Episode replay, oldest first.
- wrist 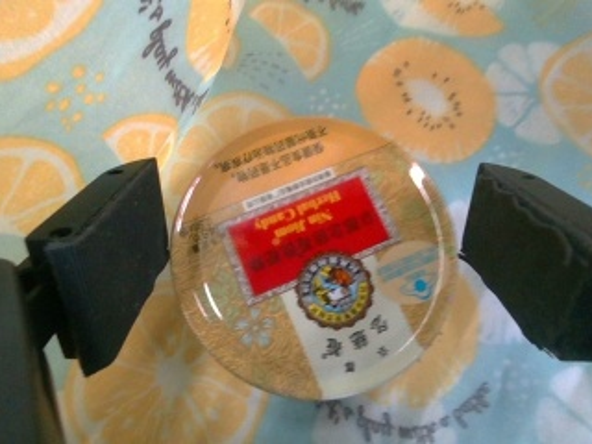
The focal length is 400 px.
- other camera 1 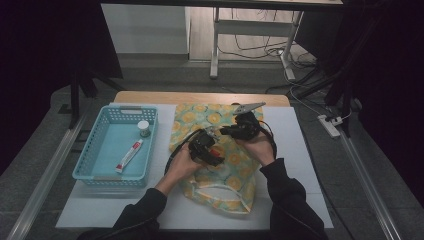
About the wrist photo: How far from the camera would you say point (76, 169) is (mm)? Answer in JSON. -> {"estimate_mm": 121}
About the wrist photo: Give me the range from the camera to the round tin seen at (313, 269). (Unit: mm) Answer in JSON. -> {"estimate_mm": 79}
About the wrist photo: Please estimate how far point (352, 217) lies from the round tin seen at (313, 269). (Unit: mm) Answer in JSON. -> {"estimate_mm": 13}
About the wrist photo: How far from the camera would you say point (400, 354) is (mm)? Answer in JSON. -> {"estimate_mm": 77}
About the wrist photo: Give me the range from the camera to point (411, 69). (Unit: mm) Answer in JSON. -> {"estimate_mm": 142}
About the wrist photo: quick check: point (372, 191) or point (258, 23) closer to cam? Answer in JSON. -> {"estimate": "point (372, 191)"}
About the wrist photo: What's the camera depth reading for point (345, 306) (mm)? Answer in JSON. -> {"estimate_mm": 77}
